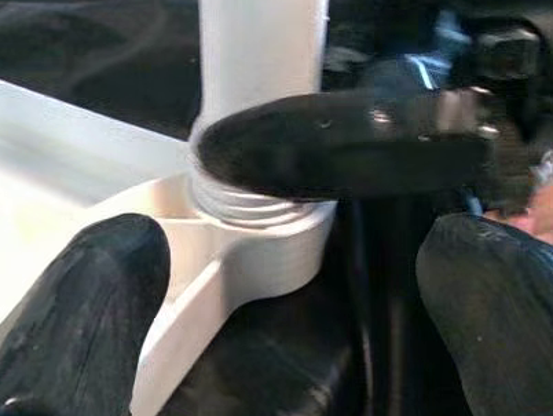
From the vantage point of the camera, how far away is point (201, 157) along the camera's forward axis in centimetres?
17.0

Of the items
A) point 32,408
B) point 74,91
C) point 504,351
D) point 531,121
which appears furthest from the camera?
point 74,91

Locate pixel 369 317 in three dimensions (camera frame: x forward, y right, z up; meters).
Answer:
(0.189, 0.031, -0.037)

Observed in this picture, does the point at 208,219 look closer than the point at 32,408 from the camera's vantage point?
No

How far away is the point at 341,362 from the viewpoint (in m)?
0.178

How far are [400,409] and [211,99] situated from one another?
11.3 cm

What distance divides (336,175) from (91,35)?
0.775 ft

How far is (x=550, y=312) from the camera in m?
0.067

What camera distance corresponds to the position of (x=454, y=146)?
0.430ft

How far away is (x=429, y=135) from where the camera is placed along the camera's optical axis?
12.9 cm

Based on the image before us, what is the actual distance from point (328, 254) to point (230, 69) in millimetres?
81

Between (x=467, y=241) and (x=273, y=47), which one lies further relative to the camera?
(x=273, y=47)

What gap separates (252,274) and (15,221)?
8.8 cm

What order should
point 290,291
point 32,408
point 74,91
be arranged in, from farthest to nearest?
1. point 74,91
2. point 290,291
3. point 32,408

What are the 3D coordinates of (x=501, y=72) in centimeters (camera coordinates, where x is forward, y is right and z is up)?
(13.9, 5.5, 3.3)

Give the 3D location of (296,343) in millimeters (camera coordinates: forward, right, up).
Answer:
(179, 6, -44)

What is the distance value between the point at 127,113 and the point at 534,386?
21.8 centimetres

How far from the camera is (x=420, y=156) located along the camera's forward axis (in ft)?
0.433

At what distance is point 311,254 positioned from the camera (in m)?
0.193

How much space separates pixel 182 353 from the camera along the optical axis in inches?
6.32

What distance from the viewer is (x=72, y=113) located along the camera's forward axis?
0.235 meters

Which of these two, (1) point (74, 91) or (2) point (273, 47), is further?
(1) point (74, 91)

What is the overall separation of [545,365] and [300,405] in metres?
0.107
